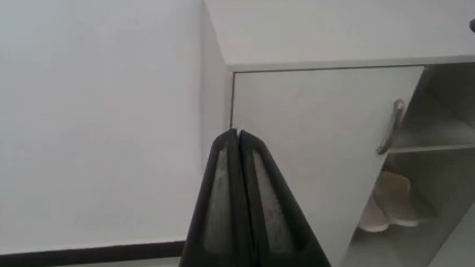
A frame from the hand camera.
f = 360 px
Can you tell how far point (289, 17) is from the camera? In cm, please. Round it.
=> 61 cm
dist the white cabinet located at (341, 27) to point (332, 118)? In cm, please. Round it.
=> 15 cm
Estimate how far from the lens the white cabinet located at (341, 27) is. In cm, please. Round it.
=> 59 cm
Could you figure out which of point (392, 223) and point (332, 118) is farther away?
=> Point (392, 223)
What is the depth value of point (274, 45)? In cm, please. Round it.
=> 51 cm
